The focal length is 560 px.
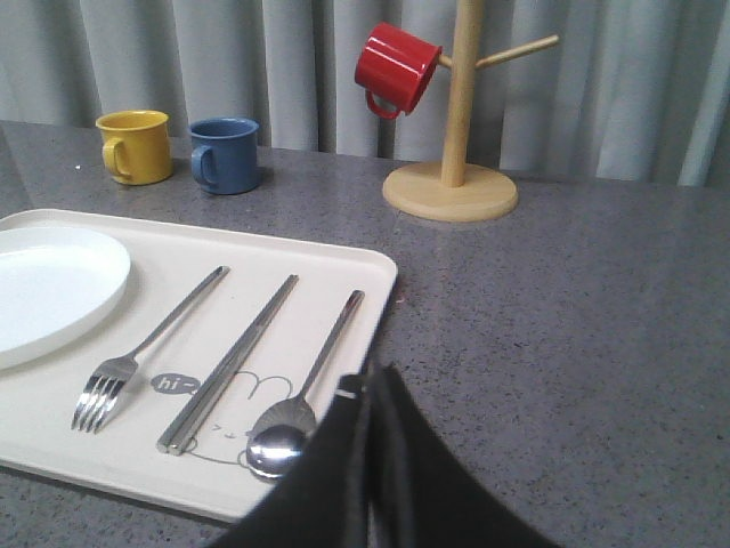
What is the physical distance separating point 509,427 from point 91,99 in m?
0.765

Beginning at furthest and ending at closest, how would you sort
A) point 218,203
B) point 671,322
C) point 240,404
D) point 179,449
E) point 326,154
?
point 326,154, point 218,203, point 671,322, point 240,404, point 179,449

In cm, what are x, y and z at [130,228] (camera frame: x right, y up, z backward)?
(-21.6, 3.0, -52.9)

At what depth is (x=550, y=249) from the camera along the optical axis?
516 mm

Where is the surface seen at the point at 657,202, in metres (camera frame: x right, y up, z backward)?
(0.320, 0.063, -0.612)

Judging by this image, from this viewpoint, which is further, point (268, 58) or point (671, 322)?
point (268, 58)

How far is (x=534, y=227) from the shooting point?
55.5cm

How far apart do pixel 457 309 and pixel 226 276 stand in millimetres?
189

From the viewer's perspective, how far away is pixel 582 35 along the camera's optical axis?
24.35 inches

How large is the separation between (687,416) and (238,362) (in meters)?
0.278

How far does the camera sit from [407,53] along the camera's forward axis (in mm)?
558

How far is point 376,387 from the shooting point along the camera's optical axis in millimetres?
104

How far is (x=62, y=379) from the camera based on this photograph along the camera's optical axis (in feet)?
1.167

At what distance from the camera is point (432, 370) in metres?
0.369

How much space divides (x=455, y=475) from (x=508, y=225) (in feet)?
1.658

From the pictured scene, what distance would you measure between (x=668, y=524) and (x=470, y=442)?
3.98 inches

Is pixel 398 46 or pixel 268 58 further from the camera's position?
pixel 268 58

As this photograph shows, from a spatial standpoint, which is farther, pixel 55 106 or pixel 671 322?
pixel 55 106

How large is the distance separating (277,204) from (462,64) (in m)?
0.233

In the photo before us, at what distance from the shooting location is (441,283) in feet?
1.517

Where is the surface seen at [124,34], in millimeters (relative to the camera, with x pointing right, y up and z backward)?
(-319, 304, -763)

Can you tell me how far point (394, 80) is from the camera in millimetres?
562

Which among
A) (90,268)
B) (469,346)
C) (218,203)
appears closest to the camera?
(469,346)
